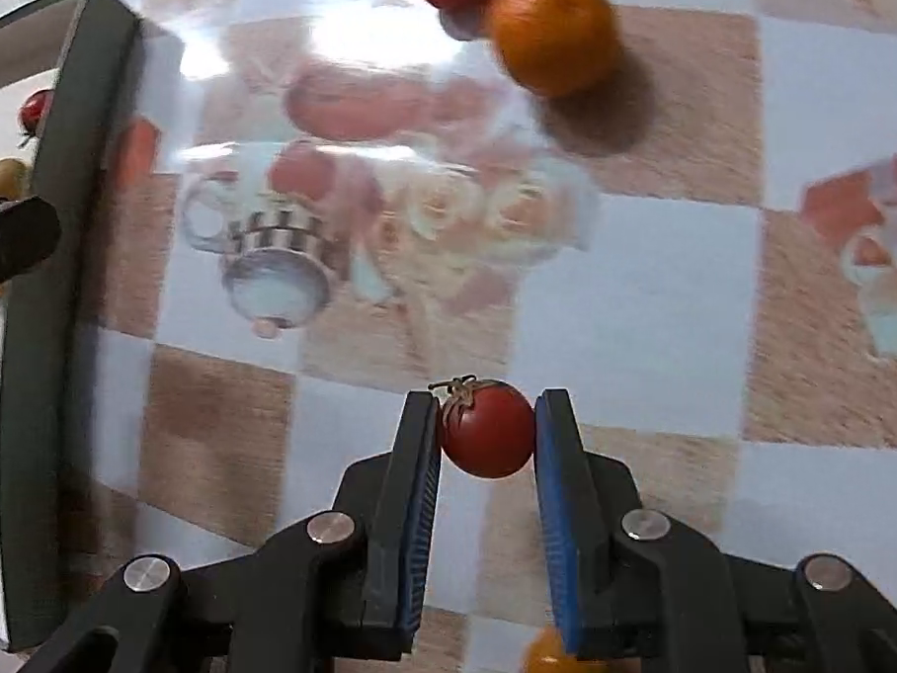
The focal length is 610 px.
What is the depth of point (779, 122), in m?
0.16
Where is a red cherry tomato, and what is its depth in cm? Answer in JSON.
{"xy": [484, 420], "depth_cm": 11.7}
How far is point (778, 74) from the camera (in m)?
0.16
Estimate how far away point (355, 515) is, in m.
0.08
